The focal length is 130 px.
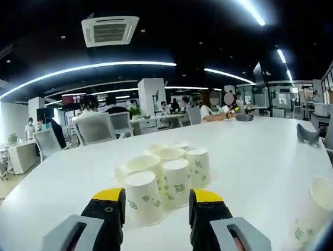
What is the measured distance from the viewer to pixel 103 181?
0.324m

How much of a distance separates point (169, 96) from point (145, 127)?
8.994 feet

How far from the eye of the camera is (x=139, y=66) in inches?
161.50

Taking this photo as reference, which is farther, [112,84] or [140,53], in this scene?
[112,84]

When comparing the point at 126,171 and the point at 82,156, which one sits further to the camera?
the point at 82,156

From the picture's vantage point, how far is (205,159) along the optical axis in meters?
0.262

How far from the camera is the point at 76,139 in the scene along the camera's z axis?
9.509ft

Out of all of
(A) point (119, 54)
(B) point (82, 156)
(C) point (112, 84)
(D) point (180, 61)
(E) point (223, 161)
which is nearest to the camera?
(E) point (223, 161)

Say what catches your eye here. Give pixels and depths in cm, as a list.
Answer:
- white table (257, 156): 36.7 cm

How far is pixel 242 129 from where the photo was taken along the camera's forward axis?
834 mm

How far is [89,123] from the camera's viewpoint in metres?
1.171

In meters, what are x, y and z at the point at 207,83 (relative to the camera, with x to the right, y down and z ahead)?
(1.810, -1.836, 5.044)

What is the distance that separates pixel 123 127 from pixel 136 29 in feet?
7.157

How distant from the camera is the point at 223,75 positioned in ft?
16.007

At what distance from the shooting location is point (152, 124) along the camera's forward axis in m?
3.082

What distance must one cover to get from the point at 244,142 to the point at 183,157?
454 mm

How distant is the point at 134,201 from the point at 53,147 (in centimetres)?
193.0

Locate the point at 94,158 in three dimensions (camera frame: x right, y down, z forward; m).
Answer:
(-0.357, 0.160, 0.538)
